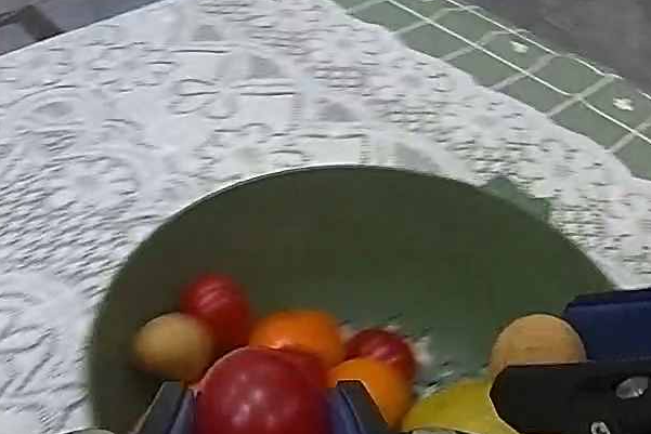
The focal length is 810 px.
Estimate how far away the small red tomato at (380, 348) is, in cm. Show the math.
Actual size: about 2.9 cm
Endpoints: (352, 338), (417, 362)
Size in the image = sqrt((417 - 352)^2 + (362 - 338)^2) = 69 px
Depth = focal length * actual size / size in the image = 810 * 2.9 / 69 = 34.0 cm
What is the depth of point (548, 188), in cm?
46.2
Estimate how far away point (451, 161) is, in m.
0.476
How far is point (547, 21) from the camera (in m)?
1.569
